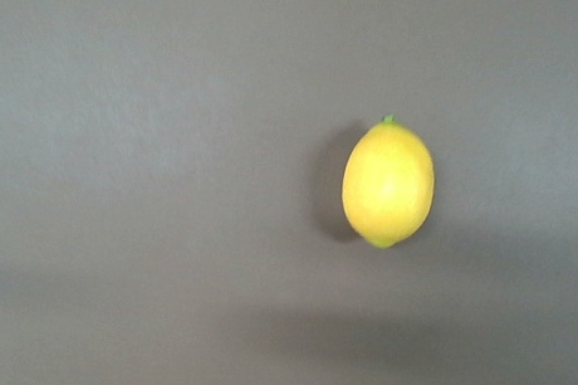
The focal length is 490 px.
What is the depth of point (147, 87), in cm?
37.4
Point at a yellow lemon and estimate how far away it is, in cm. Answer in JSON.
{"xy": [388, 184], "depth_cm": 33.9}
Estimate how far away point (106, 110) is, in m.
0.376
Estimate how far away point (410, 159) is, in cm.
34.0
